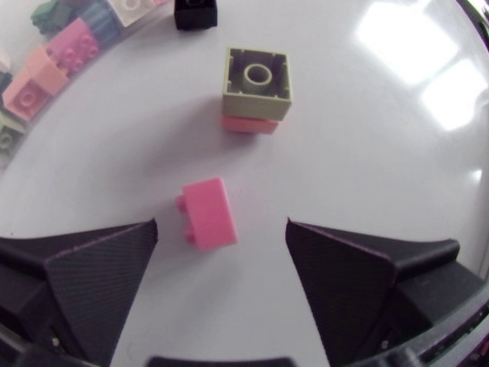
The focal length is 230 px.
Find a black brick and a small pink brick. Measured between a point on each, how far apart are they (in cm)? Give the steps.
Black brick: pixel (197, 12), depth ~ 14.0 cm
Small pink brick: pixel (209, 212), depth ~ 10.3 cm
Gap across the image ~ 13.2 cm
Depth gap = 14.0 - 10.3 = 3.7 cm
Total distance = sqrt(gap across the image**2 + depth gap**2) = sqrt(13.2**2 + 3.7**2) = 13.7 cm
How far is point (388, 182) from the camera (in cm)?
13.8
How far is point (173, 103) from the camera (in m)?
0.147
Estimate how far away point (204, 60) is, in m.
0.154
